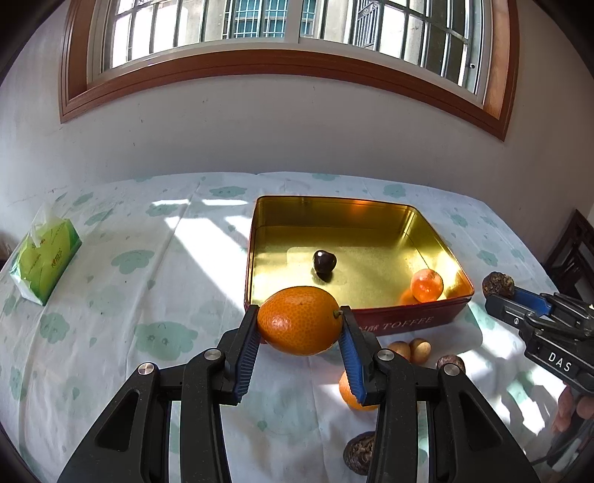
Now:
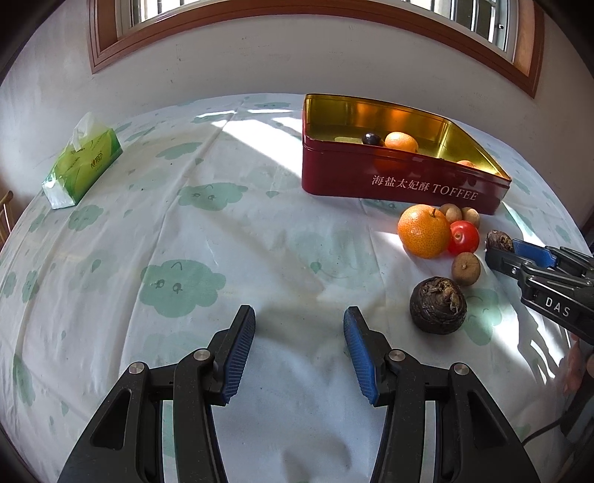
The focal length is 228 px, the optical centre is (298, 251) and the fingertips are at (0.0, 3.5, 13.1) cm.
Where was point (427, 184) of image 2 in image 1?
[376, 325]
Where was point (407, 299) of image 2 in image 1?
[341, 452]
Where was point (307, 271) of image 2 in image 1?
[254, 429]
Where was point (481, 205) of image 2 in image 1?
[438, 321]
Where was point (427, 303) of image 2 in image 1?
[354, 460]
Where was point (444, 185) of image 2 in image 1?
[395, 322]
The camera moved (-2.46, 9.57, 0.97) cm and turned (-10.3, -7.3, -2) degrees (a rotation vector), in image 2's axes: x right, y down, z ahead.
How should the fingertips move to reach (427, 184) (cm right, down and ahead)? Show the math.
Same point in image 1: (376, 325)
Lens distortion: too large to triangulate
Estimated depth ≈ 17.6 cm
Right of the camera ≈ 11.7 cm
Down from the camera ≈ -6.0 cm
Offset = (right, down, depth) - fingertips = (11.7, -6.0, 17.6) - (0.0, 3.5, 13.1) = (11.7, -9.5, 4.5) cm
Between the fingers? no
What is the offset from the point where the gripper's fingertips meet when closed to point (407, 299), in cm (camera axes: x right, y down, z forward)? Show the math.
Same point in image 1: (341, 452)
Lens distortion: too large to triangulate
Estimated depth ≈ 13.4 cm
Right of the camera ≈ 7.1 cm
Down from the camera ≈ 3.2 cm
Offset = (right, down, depth) - fingertips = (7.1, 3.2, 13.4) - (0.0, 3.5, 13.1) = (7.1, -0.3, 0.3) cm
Between the fingers? no
